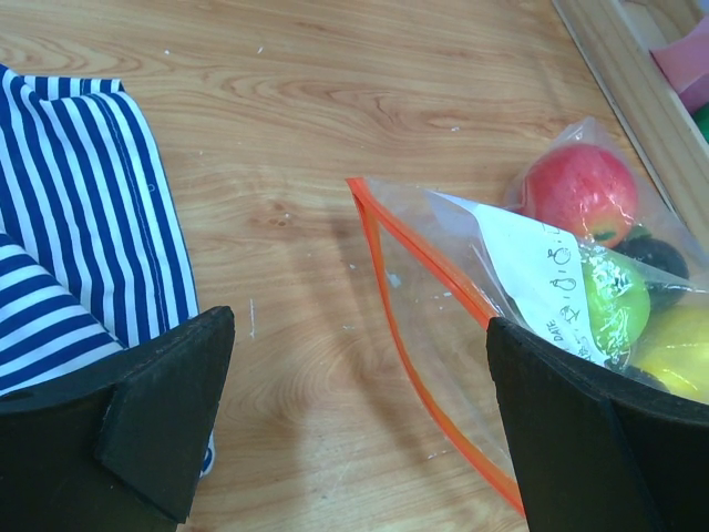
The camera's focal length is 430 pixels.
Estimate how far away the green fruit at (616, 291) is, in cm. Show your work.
Physical size ≈ 5.9 cm
Opposite edges: (611, 252), (626, 354)
Size in pixels = √((626 − 611)² + (354 − 252)²) = 103 px
Distance from the camera = focal length × physical size ÷ size in pixels = 430 × 5.9 ÷ 103 = 24.6 cm
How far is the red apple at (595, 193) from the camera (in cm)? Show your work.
Physical size ≈ 7.7 cm
Opposite edges: (530, 168), (636, 210)
Size in pixels = √((636 − 530)² + (210 − 168)²) = 114 px
Distance from the camera = focal length × physical size ÷ size in pixels = 430 × 7.7 ÷ 114 = 29.0 cm
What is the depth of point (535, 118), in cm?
41.8
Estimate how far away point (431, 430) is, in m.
0.249
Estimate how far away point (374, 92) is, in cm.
34.1
